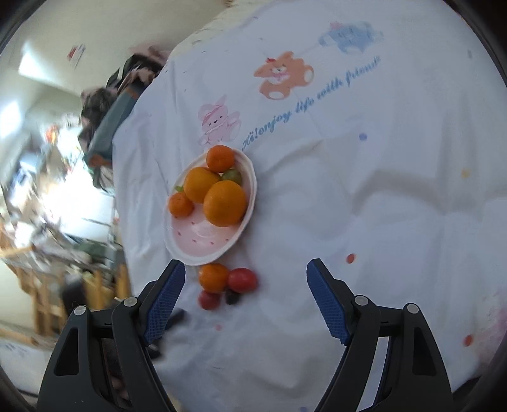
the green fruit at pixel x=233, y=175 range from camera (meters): 0.28
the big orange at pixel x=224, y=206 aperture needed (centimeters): 6
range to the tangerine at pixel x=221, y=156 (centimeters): 28
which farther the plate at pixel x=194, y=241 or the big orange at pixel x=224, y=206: plate
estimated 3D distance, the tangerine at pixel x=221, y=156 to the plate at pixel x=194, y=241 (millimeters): 143
